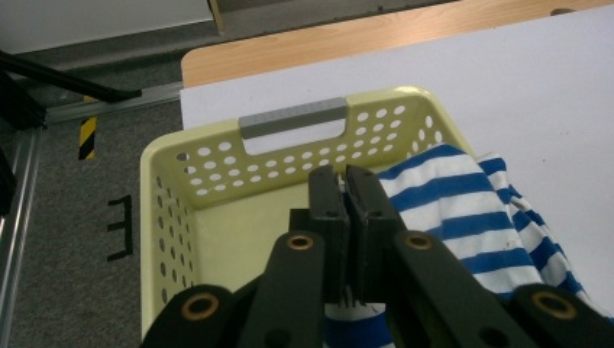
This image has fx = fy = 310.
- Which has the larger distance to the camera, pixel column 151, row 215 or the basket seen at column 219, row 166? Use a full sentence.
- Of the pair pixel column 151, row 215 and the basket seen at column 219, row 166, the one farther out is the basket seen at column 219, row 166.
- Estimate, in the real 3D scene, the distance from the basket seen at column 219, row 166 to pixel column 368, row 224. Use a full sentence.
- In the real scene, the basket seen at column 219, row 166 and pixel column 368, row 224 are separated by 7.1 inches, point to point.
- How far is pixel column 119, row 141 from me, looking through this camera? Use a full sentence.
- In camera coordinates, pixel column 119, row 141 has a depth of 41.2 inches.
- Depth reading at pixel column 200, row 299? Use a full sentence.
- The photo places pixel column 200, row 299 at a depth of 2.4 inches.
